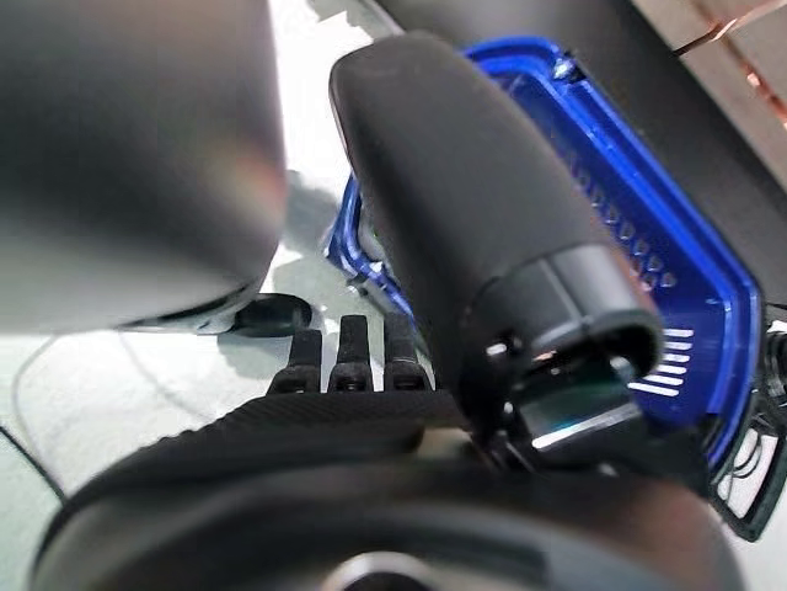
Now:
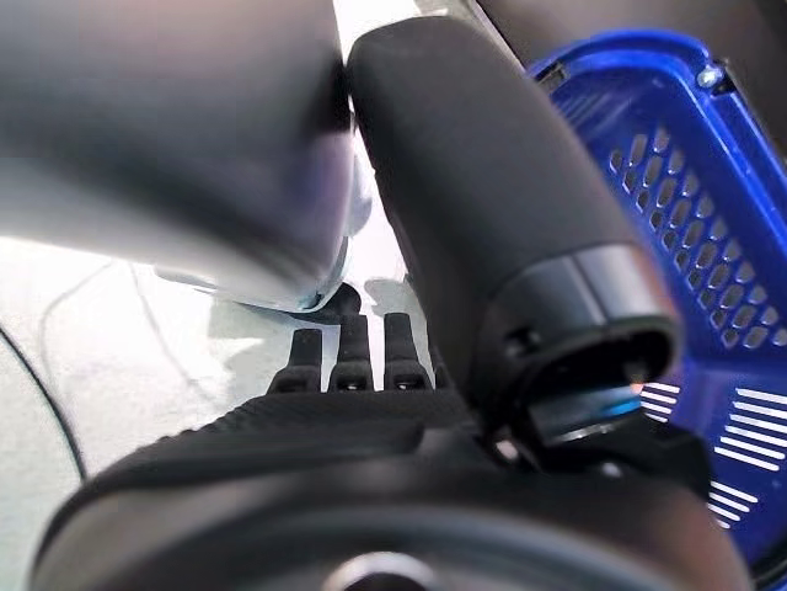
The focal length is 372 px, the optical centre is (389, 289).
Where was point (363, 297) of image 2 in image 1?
[312, 304]
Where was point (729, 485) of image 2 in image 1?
hidden
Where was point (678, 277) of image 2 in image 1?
hidden
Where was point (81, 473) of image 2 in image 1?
hidden
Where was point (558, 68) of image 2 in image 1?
hidden
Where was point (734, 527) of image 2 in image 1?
hidden
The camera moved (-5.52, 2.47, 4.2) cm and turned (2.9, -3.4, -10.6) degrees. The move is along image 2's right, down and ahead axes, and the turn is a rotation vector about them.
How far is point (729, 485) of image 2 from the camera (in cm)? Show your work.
In image 1: hidden, so can't triangulate
Estimated depth ~ 36.4 cm
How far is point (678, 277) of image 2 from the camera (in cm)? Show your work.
In image 1: hidden, so can't triangulate
Estimated depth ~ 44.4 cm
